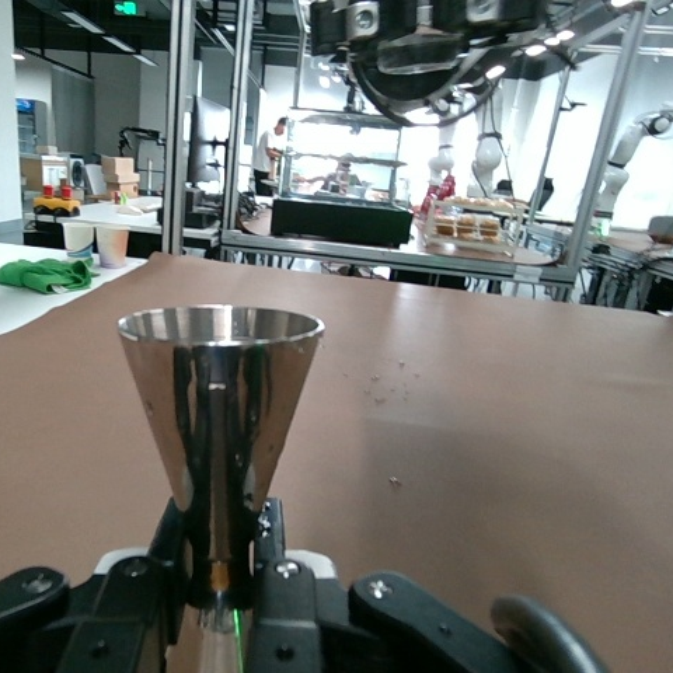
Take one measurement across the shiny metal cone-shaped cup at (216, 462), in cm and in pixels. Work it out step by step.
Physical span: about 7.1 cm
Endpoints: (212, 605), (222, 306)
Apparent span = sqrt((222 - 212)^2 + (605 - 306)^2) = 299 px
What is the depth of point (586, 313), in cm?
113.3
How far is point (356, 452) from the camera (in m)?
0.484
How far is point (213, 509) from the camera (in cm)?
11.5
